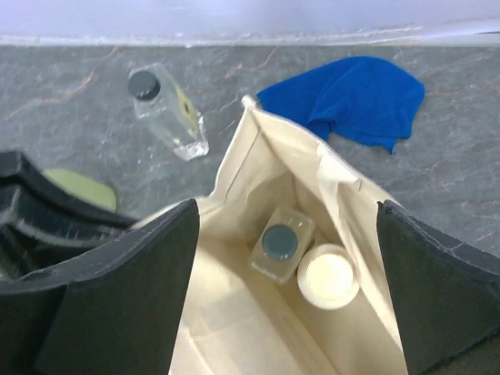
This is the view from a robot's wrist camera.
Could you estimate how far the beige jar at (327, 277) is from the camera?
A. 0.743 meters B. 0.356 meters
B.
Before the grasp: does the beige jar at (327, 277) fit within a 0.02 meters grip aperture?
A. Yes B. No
B.
